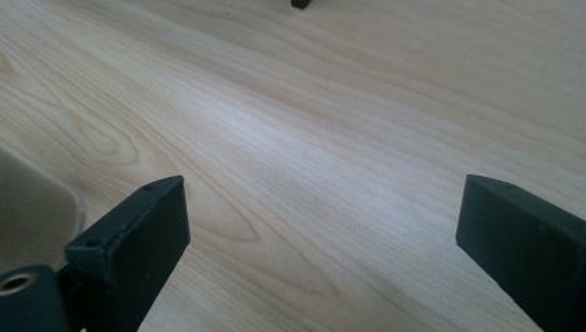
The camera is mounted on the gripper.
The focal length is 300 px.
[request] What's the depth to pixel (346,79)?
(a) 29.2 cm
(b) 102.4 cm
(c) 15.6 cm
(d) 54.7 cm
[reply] c
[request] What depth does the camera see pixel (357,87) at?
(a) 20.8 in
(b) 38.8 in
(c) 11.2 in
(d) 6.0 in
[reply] d
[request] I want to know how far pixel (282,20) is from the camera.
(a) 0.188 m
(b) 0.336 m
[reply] a
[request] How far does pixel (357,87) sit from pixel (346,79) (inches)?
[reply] 0.3 in
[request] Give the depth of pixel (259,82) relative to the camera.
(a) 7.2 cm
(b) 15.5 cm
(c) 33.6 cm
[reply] b
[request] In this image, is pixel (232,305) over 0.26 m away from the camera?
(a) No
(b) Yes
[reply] a
